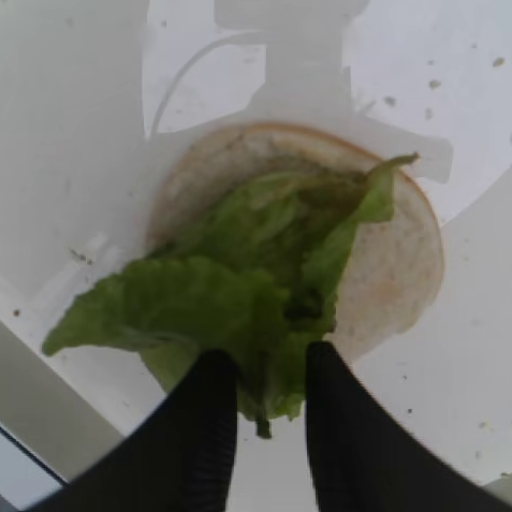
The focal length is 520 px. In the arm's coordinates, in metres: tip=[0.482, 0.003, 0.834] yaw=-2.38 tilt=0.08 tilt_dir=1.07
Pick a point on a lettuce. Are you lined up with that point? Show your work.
Lettuce: at (238, 288)
Where the gripper would land: (284, 270)
Offset right in the image ≈ -0.008 m
Offset up in the image ≈ 0.024 m (measured parallel to the ground, though from here the point appears below the landing spot)
Image right, in the arm's axes = (cos(yaw), sin(yaw)) = (cos(-2.38), sin(-2.38)) = (-0.724, -0.690)
Image up, in the arm's axes = (-sin(yaw), cos(yaw)) = (0.690, -0.724)
Move = offset right × image right + offset up × image up = -0.008 × (-0.724, -0.690) + 0.024 × (0.690, -0.724) = (0.022, -0.012) m
Goal = tip + move = (0.482, 0.003) + (0.022, -0.012) = (0.504, -0.009) m
Distance to move = √(0.022² + (-0.012)²) = 0.025 m
Lined up (within 0.02 m)? 0.025 ≥ 0.02, so no
